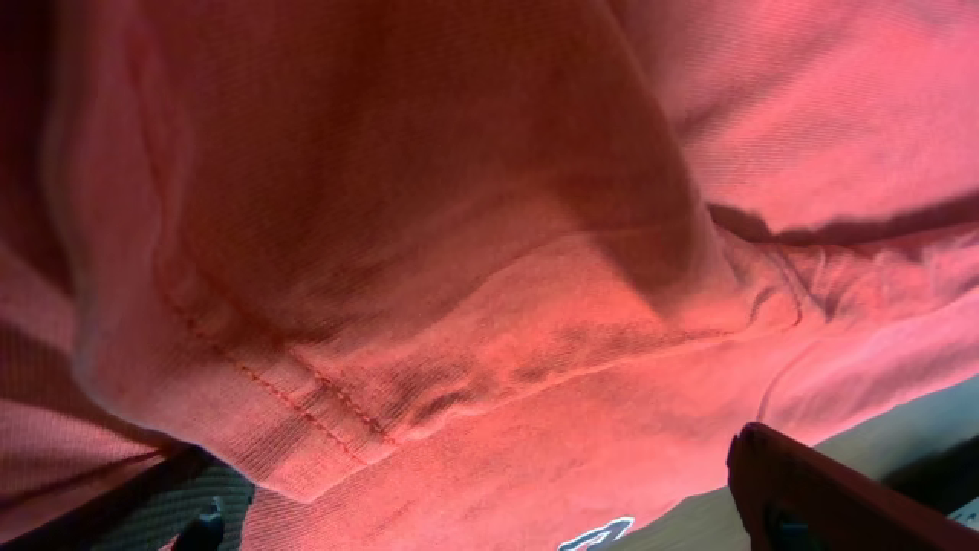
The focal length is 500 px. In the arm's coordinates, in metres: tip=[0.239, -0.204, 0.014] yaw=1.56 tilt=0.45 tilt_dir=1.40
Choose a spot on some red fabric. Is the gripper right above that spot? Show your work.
Red fabric: pixel (491, 242)
Where the gripper would land: (460, 404)
Offset right in the image ≈ 0.009 m
Offset up in the image ≈ 0.035 m
Image right, in the arm's axes = (cos(yaw), sin(yaw)) = (cos(1.56), sin(1.56)) = (0.011, 1.000)
Image up, in the arm's axes = (-sin(yaw), cos(yaw)) = (-1.000, 0.011)
Move = offset right × image right + offset up × image up = 0.009 × (0.011, 1.000) + 0.035 × (-1.000, 0.011) = (-0.035, 0.009) m
Goal = tip + move = (0.239, -0.204) + (-0.035, 0.009) = (0.204, -0.195) m
Distance to move = √((-0.035)² + 0.009²) = 0.036 m
Lined up (within 0.02 m)? 0.036 ≥ 0.02, so no
